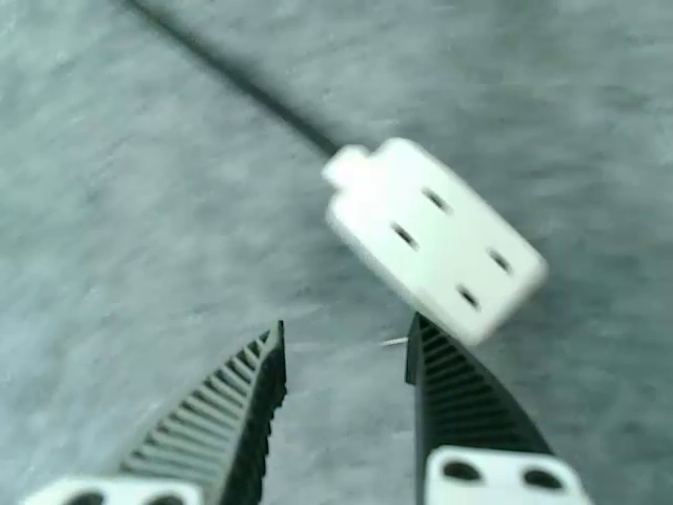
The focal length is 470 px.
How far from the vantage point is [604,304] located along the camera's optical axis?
139 millimetres

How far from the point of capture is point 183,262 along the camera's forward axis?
14.9 cm

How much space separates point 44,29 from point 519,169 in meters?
0.152

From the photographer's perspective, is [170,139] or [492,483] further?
[170,139]

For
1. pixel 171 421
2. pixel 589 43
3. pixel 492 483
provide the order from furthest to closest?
pixel 589 43
pixel 171 421
pixel 492 483

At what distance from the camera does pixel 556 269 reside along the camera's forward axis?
0.139m

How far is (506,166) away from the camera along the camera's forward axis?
0.138m

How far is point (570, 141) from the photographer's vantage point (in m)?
0.136

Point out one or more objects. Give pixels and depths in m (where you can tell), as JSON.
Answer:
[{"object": "thin black cord", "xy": [231, 74]}, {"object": "white block-shaped plastic outlet socket", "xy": [436, 237], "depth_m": 0.121}]

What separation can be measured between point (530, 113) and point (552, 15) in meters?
0.028

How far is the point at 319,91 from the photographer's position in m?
0.141

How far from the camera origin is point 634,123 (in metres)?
0.135

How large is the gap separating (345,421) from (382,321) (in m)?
0.034

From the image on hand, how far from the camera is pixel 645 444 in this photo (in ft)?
0.463

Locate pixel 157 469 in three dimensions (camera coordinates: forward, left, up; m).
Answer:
(0.078, 0.029, -0.035)

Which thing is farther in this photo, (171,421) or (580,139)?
(580,139)

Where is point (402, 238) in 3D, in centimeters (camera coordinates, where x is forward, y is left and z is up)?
(12.2, -1.8, 0.4)

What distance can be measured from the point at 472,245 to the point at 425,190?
1.9 cm
